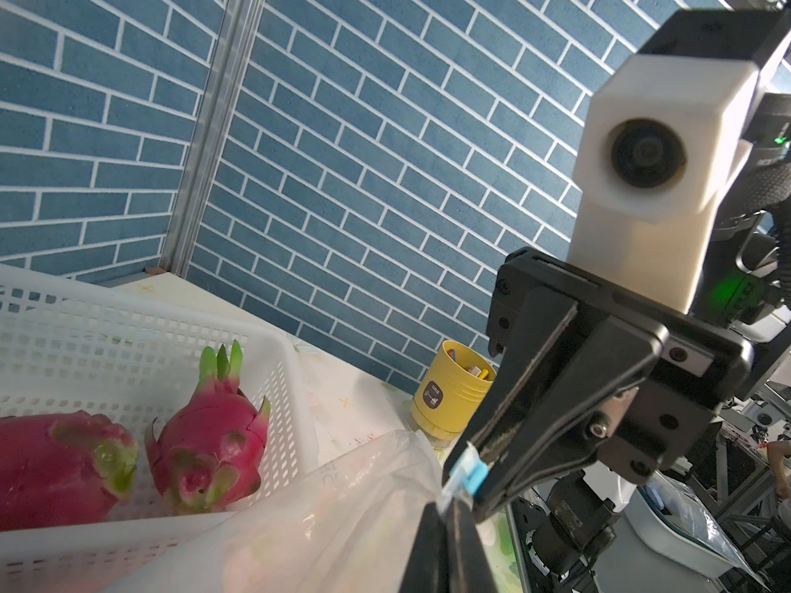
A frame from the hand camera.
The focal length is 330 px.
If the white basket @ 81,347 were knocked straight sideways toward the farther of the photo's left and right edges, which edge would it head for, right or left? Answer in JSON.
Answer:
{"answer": "right"}
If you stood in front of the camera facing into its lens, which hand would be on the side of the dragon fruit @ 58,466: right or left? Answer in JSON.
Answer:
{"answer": "right"}
